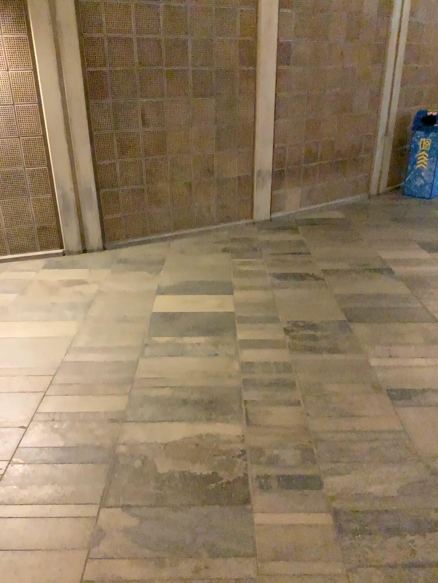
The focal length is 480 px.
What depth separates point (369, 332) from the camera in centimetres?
313

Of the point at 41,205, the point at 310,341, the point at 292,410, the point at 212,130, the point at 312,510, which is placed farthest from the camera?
the point at 212,130

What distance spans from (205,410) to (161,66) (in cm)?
321

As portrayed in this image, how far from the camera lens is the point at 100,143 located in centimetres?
429

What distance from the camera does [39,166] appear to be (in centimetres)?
416

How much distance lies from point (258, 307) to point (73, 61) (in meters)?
2.50

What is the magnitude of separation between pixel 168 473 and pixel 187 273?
2.23 m

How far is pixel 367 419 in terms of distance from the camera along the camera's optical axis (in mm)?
2363

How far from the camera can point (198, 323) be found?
10.8 feet

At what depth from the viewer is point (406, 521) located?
1.84 m

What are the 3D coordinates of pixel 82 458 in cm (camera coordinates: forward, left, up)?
(215, 61, -77)

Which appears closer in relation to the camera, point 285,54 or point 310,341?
point 310,341

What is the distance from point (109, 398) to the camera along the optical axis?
100 inches

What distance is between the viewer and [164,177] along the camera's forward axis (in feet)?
15.5

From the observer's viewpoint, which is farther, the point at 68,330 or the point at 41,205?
the point at 41,205

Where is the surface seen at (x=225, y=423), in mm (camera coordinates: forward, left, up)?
(2361, -38, -677)

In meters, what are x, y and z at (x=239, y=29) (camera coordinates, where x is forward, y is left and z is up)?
(4.53, -0.20, 2.40)

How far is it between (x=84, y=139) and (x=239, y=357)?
98.2 inches

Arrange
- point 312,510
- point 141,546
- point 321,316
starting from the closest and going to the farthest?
point 141,546 → point 312,510 → point 321,316

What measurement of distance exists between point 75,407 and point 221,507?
3.21ft

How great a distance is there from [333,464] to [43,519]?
47.3 inches

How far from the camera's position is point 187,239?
4855mm
